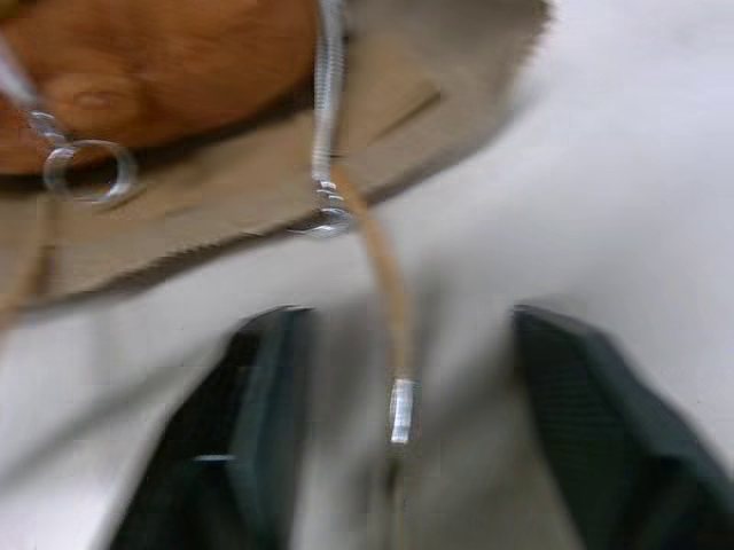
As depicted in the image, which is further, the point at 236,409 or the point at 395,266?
the point at 395,266

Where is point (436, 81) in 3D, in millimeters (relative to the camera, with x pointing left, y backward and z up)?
(-21, -127, 55)

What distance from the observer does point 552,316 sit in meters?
0.08

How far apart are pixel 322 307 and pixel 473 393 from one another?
1.51 inches

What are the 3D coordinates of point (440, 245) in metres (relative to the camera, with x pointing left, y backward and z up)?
(-0.019, -0.110, 0.007)

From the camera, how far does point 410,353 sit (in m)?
0.10

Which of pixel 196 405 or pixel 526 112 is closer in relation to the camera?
pixel 196 405

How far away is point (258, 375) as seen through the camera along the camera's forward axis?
0.07m

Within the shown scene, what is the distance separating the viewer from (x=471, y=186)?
0.384 ft

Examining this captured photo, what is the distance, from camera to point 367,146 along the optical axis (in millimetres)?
119

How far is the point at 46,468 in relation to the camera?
92 mm

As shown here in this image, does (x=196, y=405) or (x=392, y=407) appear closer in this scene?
(x=196, y=405)

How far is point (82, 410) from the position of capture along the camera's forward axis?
98 mm

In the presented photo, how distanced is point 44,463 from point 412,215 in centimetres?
9.8

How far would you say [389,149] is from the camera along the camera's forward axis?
0.12 m

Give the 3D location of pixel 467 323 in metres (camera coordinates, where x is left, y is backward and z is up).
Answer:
(-0.024, -0.101, -0.011)

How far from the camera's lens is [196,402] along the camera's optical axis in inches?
2.54

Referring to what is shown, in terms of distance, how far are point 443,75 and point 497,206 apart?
44 millimetres

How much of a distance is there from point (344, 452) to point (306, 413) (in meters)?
0.01

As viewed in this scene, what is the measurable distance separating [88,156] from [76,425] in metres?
0.07

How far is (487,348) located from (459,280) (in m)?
0.02
